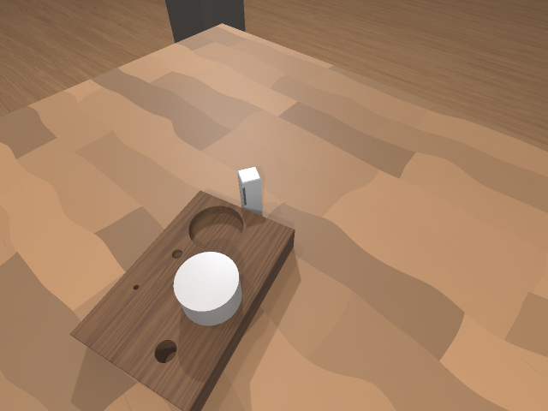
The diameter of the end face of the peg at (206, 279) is 4.6 centimeters.
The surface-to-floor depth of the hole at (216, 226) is 1.1 centimeters.
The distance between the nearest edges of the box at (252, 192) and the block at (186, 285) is 0.7 centimeters.
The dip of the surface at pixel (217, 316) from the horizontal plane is 90°.
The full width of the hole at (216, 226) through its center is 4.9 centimeters.
